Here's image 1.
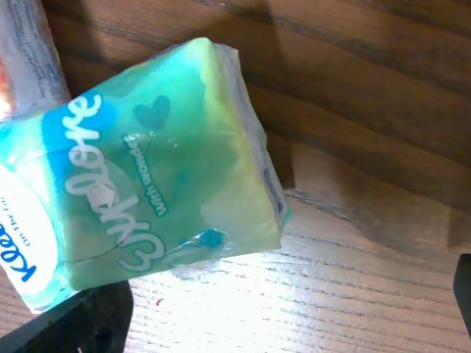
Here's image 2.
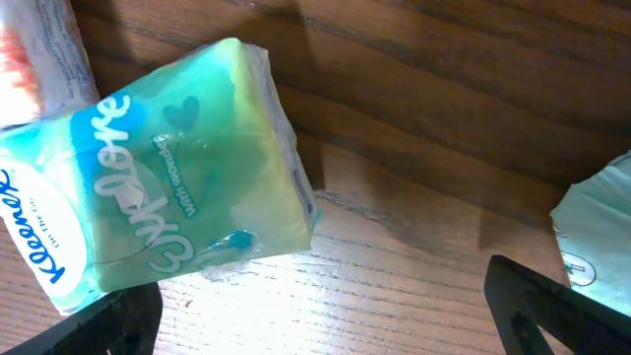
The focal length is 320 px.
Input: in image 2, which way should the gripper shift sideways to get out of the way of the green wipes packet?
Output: right
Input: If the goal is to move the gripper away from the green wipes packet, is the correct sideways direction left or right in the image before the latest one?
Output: right
